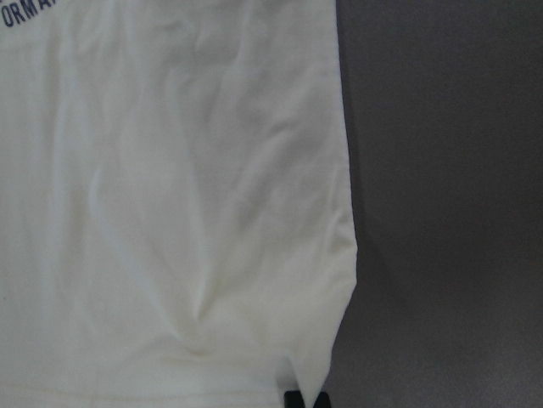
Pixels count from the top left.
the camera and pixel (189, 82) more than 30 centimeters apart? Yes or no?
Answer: no
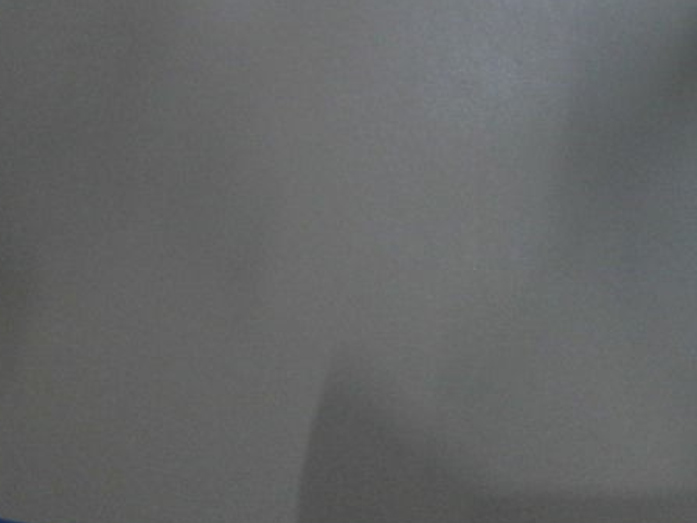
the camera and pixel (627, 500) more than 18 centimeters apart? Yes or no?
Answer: yes
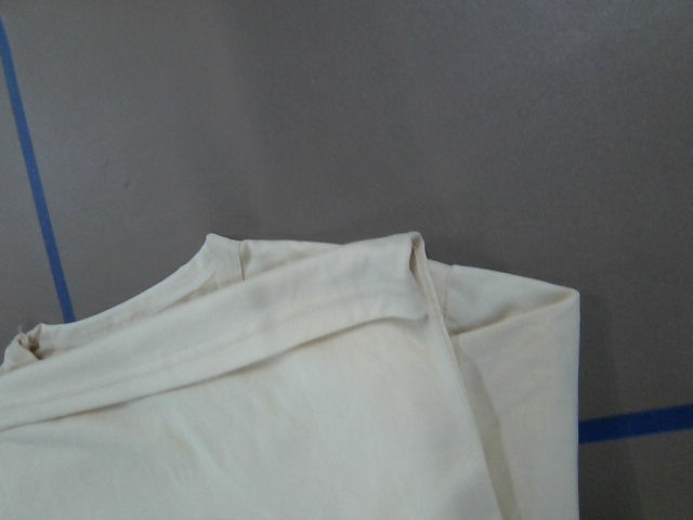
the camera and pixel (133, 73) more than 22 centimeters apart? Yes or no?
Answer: yes
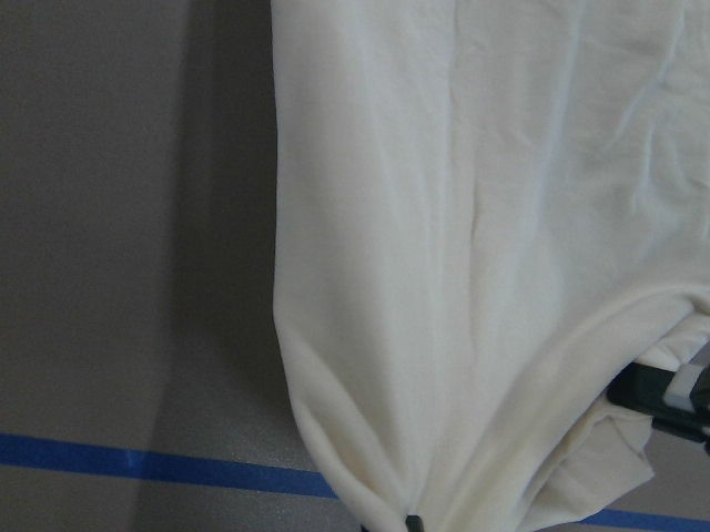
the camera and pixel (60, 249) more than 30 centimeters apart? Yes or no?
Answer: no
